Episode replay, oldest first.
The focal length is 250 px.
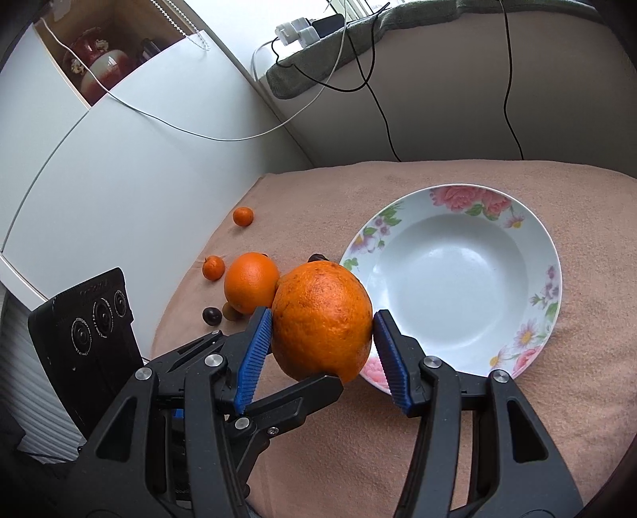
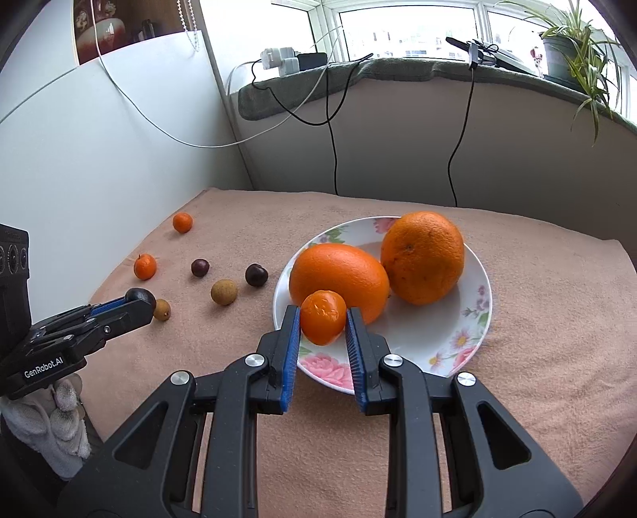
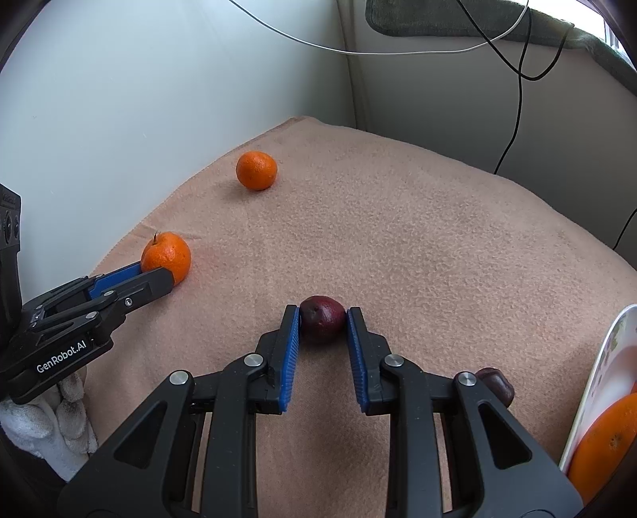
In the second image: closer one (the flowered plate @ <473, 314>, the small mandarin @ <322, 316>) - the small mandarin
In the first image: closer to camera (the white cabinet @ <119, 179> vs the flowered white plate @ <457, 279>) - the flowered white plate
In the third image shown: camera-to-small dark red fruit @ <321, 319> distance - 113 mm
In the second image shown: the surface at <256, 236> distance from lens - 325 mm
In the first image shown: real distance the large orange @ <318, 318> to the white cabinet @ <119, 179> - 438 mm
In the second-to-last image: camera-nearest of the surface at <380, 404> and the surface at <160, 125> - the surface at <380, 404>
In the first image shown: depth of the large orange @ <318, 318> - 105 mm
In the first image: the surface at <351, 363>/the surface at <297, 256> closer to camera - the surface at <351, 363>
